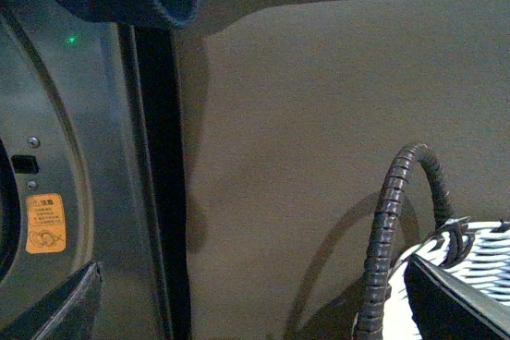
Query: Could you estimate how far the wrapped black handle at (386, 236) is from the fingertips of the gripper? I need it in centimeters.
Result: 9.4 cm
Query: Could you estimate how far the grey-white woven basket at (463, 329) is from the fingertips of the gripper? I need it in centimeters.
Result: 5.2 cm
